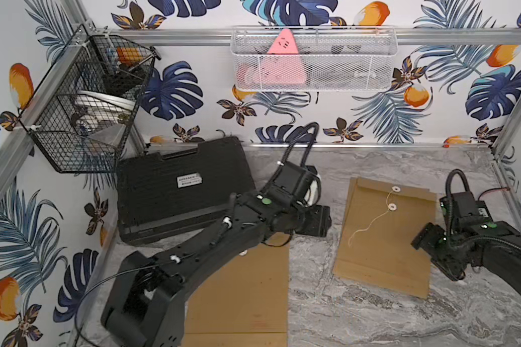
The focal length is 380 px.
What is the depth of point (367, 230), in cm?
103.2
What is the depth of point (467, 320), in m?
0.886
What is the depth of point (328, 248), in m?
1.005
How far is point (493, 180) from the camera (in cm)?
116.4
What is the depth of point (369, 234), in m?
1.026
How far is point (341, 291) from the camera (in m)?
0.929
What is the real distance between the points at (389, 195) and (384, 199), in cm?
1.8
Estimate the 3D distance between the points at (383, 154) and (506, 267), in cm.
70.0
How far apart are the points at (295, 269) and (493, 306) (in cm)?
48.9
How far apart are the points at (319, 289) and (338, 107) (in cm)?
55.7
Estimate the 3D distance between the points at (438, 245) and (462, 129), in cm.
61.3
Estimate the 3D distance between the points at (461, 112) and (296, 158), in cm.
54.1
